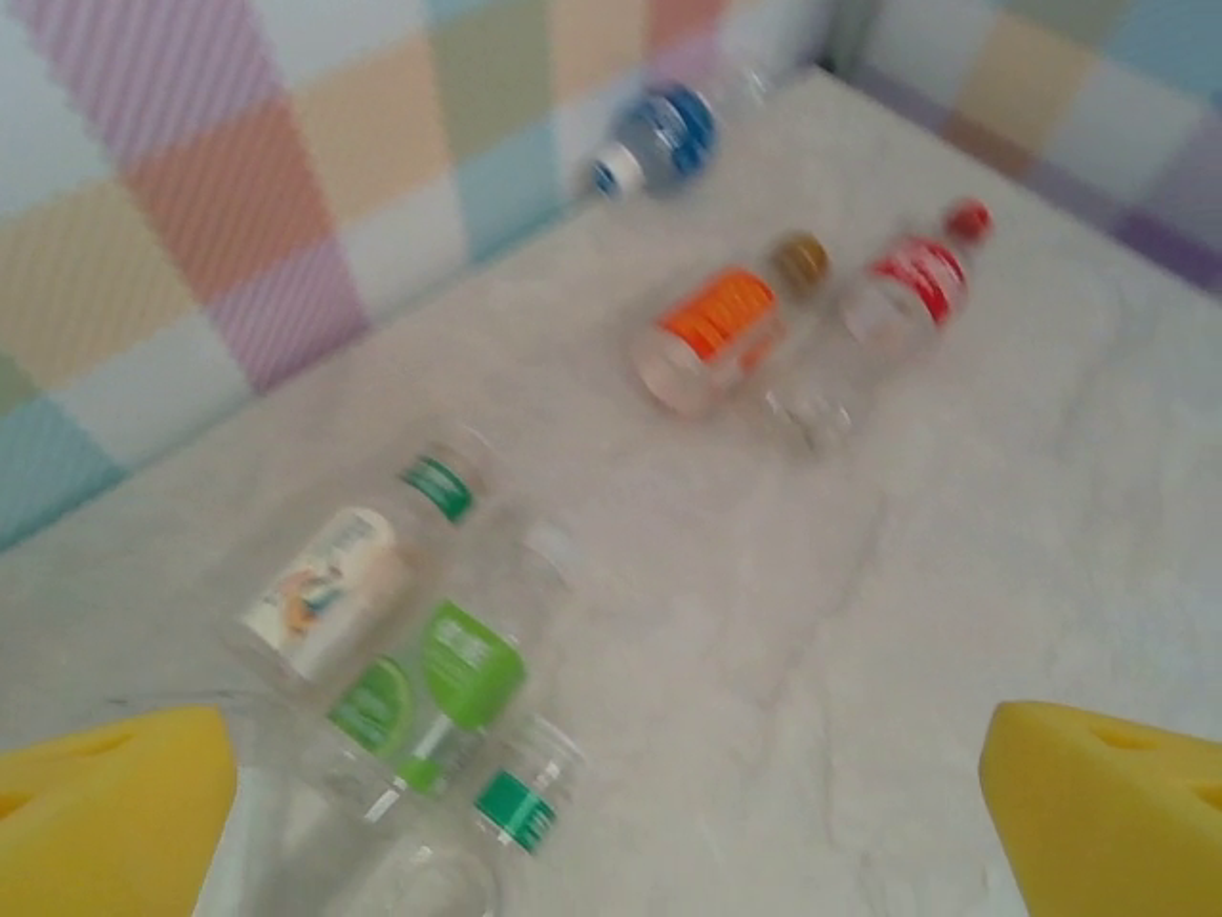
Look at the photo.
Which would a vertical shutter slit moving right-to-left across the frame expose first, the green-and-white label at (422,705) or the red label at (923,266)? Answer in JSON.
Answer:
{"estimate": "the red label"}
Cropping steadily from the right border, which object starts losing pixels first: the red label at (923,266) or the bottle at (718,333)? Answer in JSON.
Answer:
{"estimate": "the red label"}
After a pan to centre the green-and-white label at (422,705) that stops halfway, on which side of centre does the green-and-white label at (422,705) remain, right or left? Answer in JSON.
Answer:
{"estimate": "left"}
